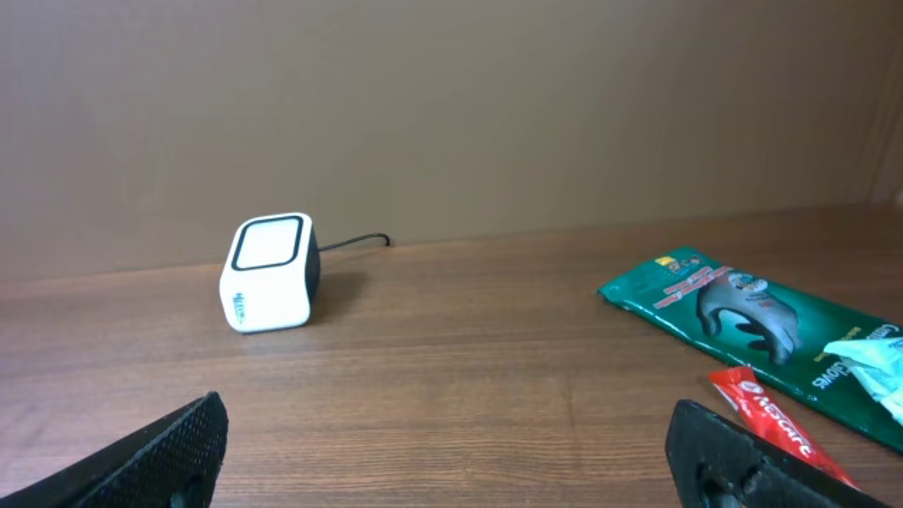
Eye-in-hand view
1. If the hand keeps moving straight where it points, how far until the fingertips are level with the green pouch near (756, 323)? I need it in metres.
0.251 metres
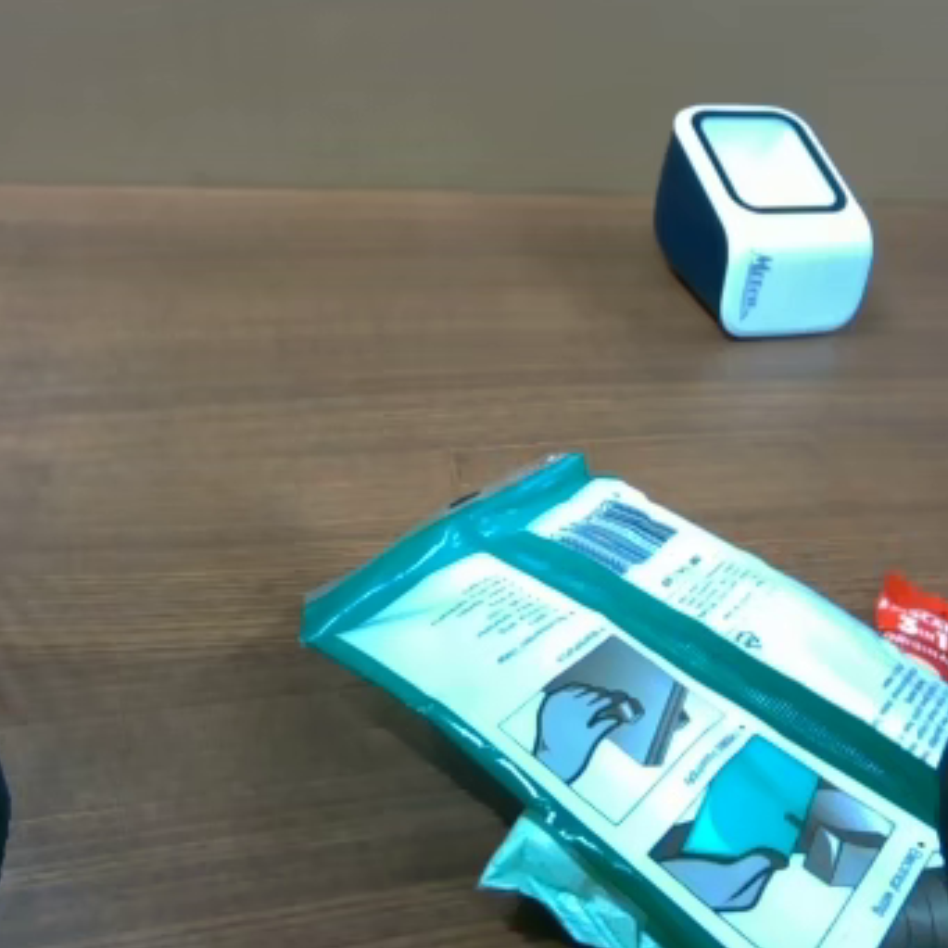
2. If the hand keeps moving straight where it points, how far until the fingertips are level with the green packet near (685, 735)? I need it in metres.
0.108 metres
